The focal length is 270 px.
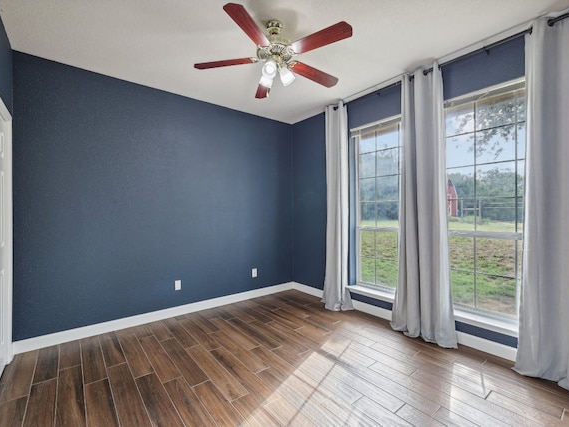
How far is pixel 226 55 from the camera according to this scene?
2527mm

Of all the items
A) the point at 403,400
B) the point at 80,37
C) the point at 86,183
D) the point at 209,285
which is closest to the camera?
the point at 403,400

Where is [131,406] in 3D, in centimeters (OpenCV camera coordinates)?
(-102, 128, 180)

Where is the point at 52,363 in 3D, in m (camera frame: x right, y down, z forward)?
(-1.97, 1.28, 2.28)

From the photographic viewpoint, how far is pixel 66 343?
2614mm

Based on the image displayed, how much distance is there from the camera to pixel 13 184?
2.41m

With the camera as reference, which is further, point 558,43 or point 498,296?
point 498,296

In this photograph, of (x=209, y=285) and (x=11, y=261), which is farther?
(x=209, y=285)

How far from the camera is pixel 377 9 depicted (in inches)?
77.5

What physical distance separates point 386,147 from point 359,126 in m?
0.46

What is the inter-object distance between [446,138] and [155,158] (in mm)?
3180

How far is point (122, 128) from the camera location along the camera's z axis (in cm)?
299

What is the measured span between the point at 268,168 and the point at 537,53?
311cm

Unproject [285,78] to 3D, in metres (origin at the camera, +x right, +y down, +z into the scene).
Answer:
(0.01, -1.10, 2.22)

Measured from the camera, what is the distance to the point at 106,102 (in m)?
2.89

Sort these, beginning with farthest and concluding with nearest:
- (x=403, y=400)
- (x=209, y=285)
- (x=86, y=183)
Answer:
(x=209, y=285), (x=86, y=183), (x=403, y=400)

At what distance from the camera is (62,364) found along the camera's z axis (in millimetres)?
2269

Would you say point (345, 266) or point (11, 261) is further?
point (345, 266)

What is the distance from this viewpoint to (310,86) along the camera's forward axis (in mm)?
3191

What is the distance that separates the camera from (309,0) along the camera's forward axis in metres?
1.87

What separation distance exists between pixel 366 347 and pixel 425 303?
28.8 inches

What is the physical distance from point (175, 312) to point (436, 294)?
2.91m

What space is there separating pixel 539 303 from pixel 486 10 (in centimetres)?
220
